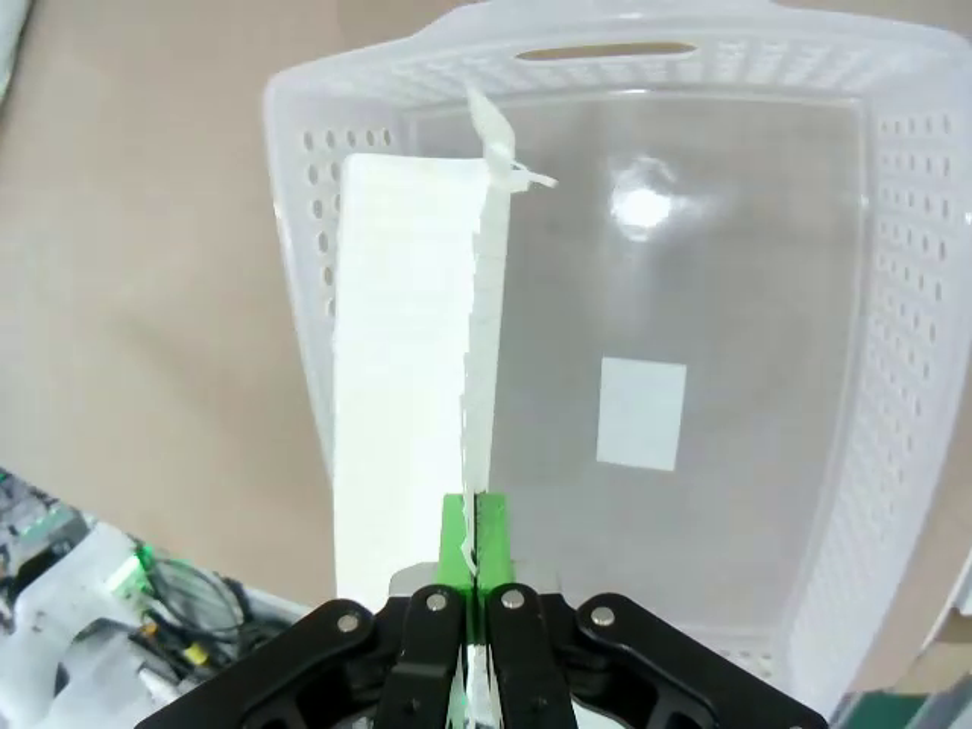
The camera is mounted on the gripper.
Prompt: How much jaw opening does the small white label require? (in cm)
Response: 3.6 centimetres.

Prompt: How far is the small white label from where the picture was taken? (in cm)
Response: 22.9 centimetres.

